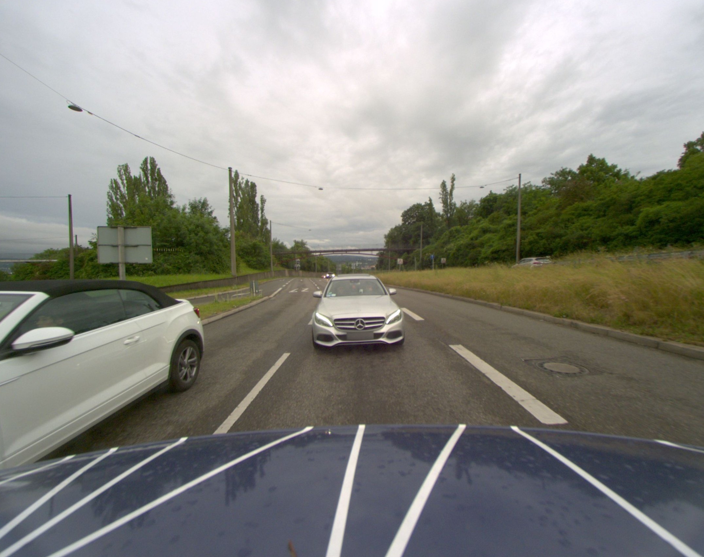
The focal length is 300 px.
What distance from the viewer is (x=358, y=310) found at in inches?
228

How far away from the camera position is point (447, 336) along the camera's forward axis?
22.8 ft

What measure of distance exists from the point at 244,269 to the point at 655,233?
46.0 meters

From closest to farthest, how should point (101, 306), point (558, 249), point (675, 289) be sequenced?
point (101, 306) < point (675, 289) < point (558, 249)

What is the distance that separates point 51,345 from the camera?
105 inches

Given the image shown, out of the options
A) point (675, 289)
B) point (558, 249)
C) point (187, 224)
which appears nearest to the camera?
point (675, 289)

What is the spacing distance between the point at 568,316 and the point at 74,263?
4334 centimetres

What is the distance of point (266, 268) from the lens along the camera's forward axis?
61.9 m

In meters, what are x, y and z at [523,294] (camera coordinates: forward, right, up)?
(9.88, 5.82, -0.56)

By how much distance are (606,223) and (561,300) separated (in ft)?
86.3

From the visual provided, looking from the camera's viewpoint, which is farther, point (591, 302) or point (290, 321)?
point (290, 321)

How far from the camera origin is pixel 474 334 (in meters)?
7.26

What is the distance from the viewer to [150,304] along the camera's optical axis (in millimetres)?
3890

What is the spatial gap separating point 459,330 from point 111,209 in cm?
9069

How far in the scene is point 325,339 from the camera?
5.31m

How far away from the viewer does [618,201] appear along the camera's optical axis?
26878 millimetres

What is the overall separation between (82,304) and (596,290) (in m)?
10.3

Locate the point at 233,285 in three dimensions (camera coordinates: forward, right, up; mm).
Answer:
(28868, -11321, -653)

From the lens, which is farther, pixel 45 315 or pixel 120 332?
pixel 120 332

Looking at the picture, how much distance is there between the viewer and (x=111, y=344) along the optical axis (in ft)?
9.66

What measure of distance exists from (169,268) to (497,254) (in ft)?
131

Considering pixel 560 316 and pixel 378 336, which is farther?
pixel 560 316

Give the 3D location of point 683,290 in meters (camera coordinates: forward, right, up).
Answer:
(5.97, 6.96, -0.26)
